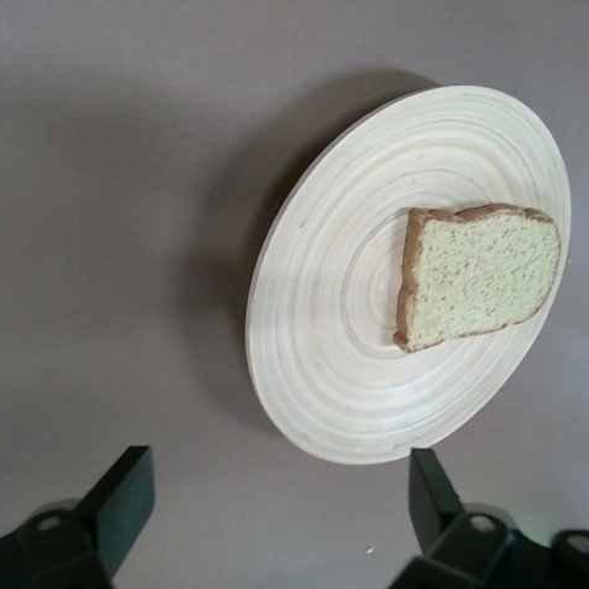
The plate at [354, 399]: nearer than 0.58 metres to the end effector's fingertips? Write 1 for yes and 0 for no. 1
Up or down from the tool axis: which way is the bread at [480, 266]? Up
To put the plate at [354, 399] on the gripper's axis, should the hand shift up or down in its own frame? Down
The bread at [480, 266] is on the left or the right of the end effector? Right
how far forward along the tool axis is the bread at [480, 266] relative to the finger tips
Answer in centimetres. 23 centimetres
